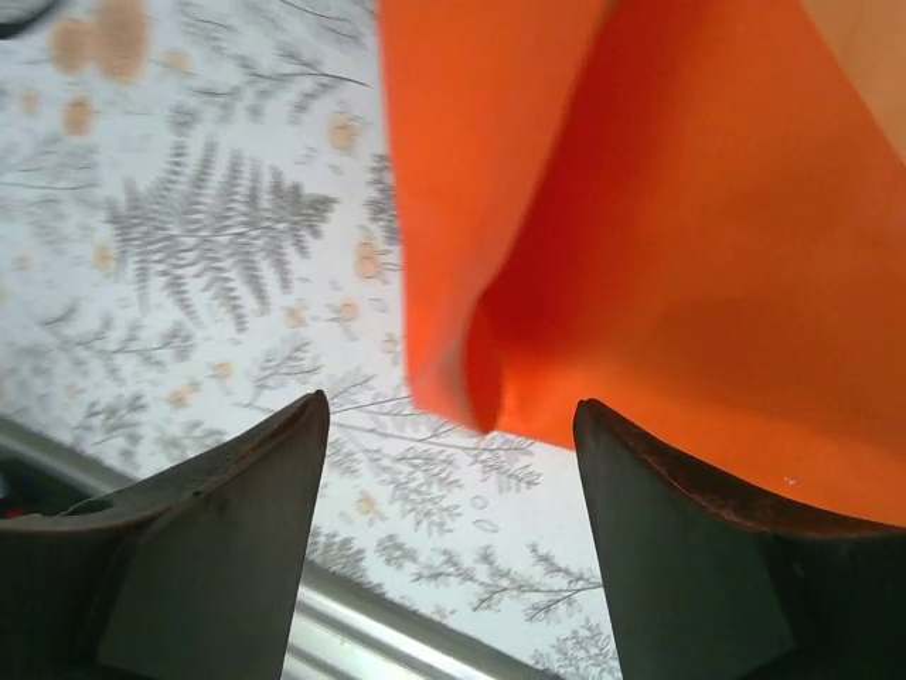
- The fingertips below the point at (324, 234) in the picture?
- Yes.
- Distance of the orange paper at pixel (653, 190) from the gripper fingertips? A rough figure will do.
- About 4 inches.
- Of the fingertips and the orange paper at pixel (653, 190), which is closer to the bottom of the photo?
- The fingertips.
